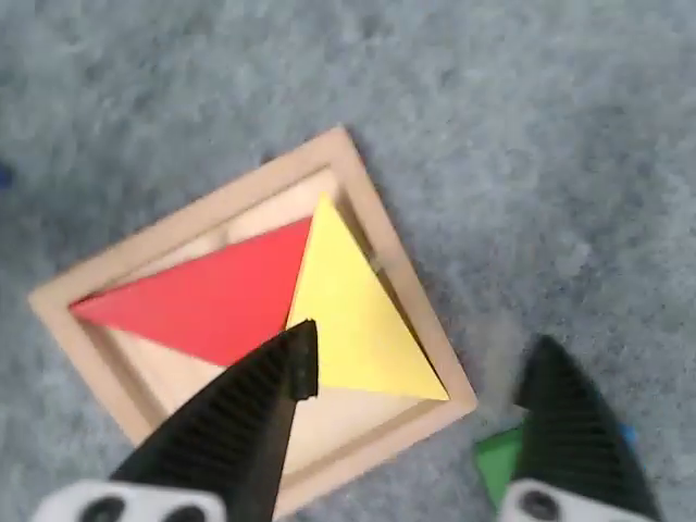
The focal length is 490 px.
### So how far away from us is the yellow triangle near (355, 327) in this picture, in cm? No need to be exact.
19cm

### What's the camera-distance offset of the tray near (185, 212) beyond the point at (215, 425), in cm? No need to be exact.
8cm

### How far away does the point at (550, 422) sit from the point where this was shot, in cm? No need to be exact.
9cm

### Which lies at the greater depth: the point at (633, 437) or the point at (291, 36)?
the point at (633, 437)

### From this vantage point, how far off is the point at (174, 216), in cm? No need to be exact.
17cm

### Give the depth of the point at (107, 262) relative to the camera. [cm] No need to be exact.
17cm

